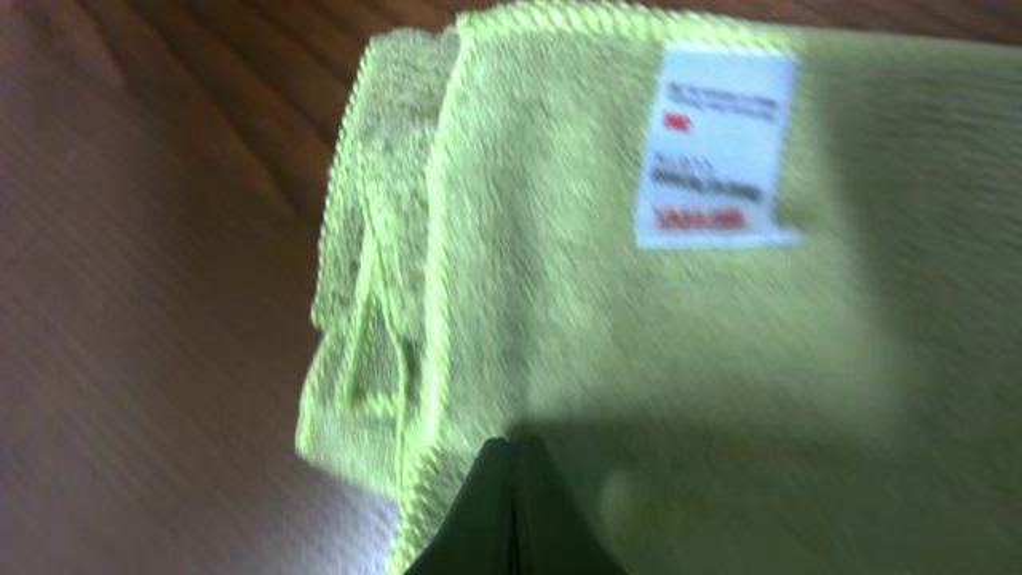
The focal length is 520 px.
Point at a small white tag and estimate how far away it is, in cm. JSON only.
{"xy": [711, 165], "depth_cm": 12.0}
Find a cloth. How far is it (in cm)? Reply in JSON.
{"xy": [764, 396], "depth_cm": 11.2}
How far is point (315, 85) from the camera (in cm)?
15.0
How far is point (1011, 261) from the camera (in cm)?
10.8
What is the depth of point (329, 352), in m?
0.14
